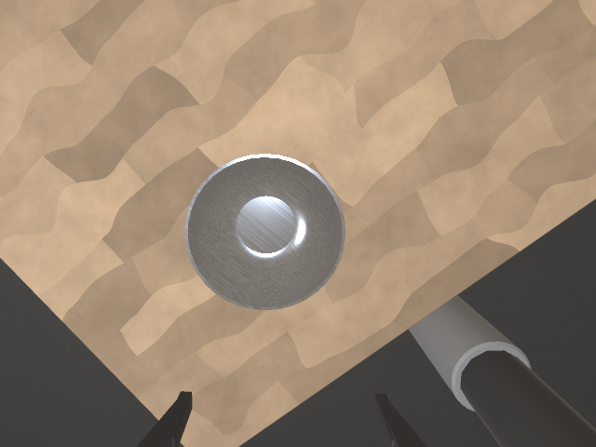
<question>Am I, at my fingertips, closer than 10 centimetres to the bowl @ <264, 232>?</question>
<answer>no</answer>
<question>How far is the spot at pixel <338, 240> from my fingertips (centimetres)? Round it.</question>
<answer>24 centimetres</answer>
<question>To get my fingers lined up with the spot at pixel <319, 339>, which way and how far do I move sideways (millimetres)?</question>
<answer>41 millimetres right</answer>
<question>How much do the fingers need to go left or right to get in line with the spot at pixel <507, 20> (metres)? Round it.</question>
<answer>0.22 metres right</answer>
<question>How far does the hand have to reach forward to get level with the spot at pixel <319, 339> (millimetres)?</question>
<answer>284 millimetres</answer>
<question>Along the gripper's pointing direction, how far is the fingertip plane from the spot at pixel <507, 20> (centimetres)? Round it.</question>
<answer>27 centimetres</answer>
